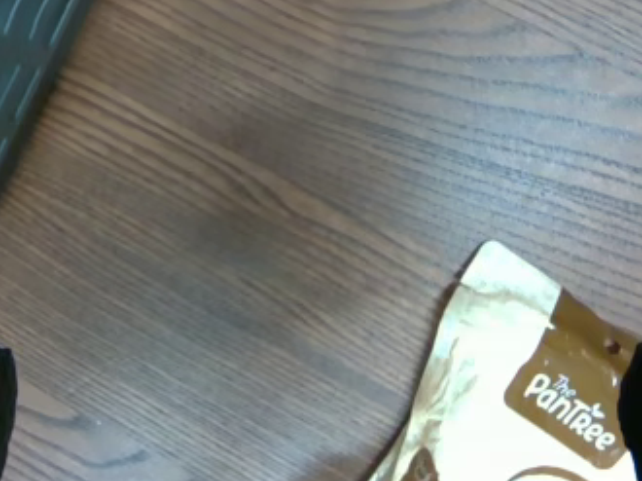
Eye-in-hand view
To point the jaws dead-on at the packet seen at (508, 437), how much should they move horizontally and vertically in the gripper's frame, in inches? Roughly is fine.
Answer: Move 4 inches right and 7 inches down.
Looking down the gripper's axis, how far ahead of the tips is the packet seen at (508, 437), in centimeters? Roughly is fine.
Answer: Roughly 14 centimeters.
